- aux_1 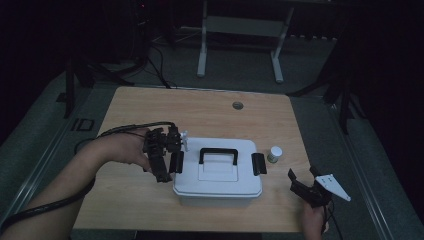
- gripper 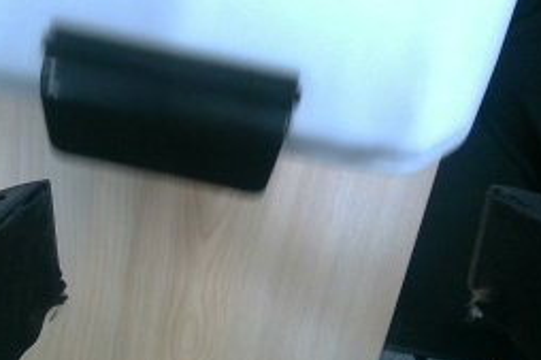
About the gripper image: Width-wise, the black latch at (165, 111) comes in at 1.4 inches.
